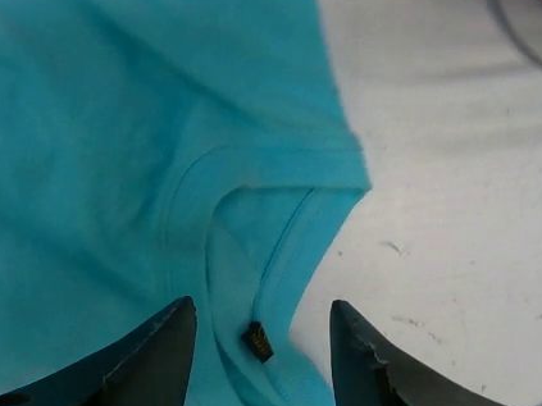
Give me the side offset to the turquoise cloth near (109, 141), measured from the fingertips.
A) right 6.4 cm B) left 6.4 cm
B
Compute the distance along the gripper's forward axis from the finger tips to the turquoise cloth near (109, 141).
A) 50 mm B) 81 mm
B
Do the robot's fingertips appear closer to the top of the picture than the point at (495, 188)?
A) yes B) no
B
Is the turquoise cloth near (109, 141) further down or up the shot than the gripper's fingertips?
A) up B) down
A
